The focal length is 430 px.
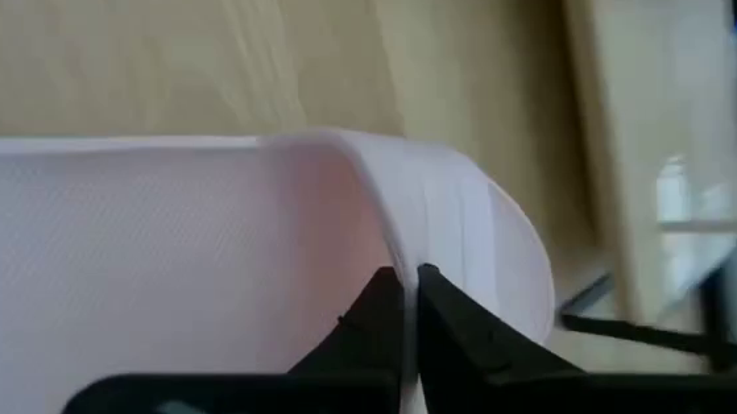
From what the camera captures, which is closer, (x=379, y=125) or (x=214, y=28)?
(x=214, y=28)

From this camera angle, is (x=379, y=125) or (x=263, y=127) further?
(x=379, y=125)

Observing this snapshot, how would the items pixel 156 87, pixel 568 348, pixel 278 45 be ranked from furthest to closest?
pixel 568 348
pixel 278 45
pixel 156 87

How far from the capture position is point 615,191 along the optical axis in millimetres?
220

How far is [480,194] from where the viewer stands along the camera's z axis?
5.80 inches

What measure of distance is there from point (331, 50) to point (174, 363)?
0.427 ft

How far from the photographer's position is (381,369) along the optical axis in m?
0.06

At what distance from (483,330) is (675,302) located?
0.25m

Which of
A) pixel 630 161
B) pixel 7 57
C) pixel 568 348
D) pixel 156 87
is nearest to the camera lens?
pixel 7 57

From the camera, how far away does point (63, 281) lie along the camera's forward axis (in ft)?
0.37

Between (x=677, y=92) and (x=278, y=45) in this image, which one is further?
(x=677, y=92)

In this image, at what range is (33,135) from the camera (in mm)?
120

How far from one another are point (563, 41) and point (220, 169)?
241mm

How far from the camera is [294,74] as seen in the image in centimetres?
16.8

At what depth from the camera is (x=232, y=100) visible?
0.504 feet

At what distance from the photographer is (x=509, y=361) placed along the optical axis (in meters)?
0.06

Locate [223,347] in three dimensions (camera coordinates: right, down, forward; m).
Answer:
(-0.046, 0.045, 0.134)

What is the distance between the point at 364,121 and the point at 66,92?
0.11 metres

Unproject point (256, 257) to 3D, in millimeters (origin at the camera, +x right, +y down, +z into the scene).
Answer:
(-37, 17, 138)

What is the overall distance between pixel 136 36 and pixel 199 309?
3.53 inches

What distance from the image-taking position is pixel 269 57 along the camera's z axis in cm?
16.2

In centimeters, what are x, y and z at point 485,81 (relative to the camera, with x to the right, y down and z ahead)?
(6.3, -6.8, 23.2)

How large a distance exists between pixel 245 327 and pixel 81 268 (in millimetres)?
50
